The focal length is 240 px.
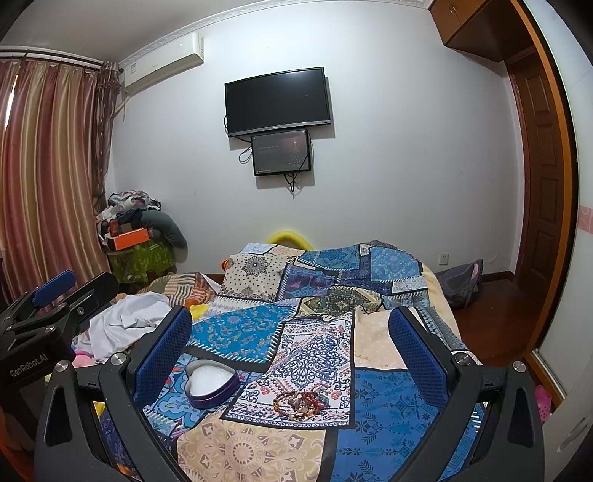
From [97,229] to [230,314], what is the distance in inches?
67.85

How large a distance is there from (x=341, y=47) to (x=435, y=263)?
5.923ft

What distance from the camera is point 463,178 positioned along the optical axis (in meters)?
1.41

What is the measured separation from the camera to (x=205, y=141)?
161.1cm

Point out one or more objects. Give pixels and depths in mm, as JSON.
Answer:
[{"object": "tin", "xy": [210, 384], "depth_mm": 331}]

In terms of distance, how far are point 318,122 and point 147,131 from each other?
150.6 centimetres

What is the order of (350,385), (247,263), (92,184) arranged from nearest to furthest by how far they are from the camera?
(350,385) → (247,263) → (92,184)

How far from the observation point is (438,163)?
1.42 meters

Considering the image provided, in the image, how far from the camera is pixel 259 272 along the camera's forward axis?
84.6 cm

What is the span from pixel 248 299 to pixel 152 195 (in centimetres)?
162.1

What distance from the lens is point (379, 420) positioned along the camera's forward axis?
0.698 feet

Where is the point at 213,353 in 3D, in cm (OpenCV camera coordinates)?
(-17.5, 24.0, 43.8)

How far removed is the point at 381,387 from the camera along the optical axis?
0.940ft

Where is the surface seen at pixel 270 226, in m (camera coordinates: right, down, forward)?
(-0.190, -0.107, 1.728)

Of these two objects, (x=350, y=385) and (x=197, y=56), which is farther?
(x=197, y=56)

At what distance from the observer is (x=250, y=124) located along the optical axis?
147.1 cm

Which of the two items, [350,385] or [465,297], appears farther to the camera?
[465,297]

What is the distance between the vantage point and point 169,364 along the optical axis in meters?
0.08
